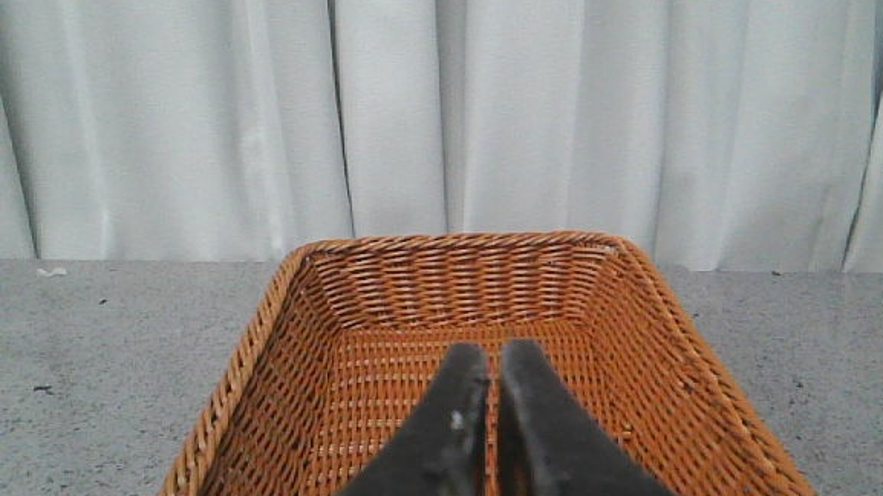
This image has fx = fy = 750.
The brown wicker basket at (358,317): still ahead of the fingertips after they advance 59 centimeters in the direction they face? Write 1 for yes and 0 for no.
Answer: 0
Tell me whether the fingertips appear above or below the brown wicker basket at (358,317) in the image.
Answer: below
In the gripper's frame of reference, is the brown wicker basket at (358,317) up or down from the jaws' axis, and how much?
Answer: 17.6 centimeters down
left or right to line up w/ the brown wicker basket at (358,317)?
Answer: left
